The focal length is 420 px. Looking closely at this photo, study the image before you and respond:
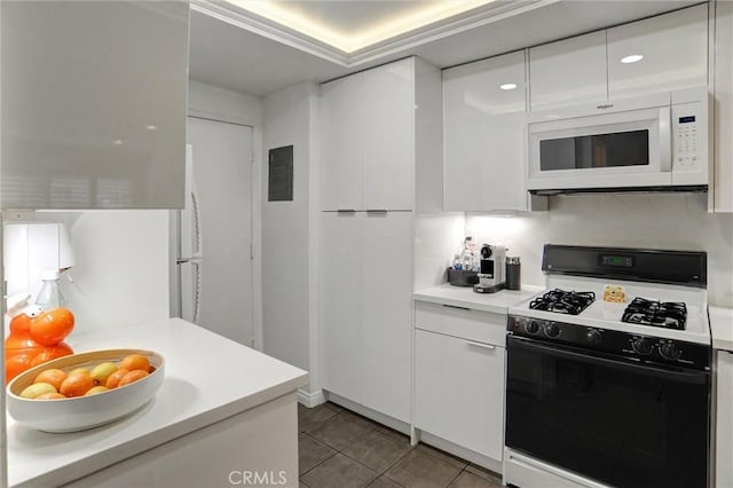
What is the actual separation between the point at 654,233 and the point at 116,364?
98.7 inches

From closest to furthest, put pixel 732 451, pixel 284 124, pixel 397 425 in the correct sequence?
pixel 732 451 → pixel 397 425 → pixel 284 124

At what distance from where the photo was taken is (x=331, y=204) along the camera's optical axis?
3021mm

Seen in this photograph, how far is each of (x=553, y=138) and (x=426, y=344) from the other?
1323mm

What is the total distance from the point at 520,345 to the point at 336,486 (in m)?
1.19

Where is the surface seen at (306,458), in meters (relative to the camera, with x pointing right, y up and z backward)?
(-0.35, -1.23, -2.44)

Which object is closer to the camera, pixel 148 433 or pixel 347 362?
pixel 148 433

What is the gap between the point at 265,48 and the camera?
245cm

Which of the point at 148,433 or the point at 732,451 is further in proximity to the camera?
the point at 732,451

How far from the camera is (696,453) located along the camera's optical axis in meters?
1.64

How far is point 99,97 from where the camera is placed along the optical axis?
0.81m

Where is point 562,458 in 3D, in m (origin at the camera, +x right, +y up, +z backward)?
(0.91, -1.00, -1.97)

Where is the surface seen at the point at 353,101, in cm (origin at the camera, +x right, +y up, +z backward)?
(-9, 95, -284)

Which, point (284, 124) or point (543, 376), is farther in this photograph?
point (284, 124)

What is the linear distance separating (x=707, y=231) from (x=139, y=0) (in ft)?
8.35

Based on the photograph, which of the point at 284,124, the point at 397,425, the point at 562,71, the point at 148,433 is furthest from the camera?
the point at 284,124

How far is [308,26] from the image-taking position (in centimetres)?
253

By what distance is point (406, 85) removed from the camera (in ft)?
8.33

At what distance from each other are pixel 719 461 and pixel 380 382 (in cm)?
168

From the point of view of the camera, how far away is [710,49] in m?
1.87

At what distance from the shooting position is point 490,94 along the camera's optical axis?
2.50 m

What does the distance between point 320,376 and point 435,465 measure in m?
1.08

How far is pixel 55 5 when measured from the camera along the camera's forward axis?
0.74 meters
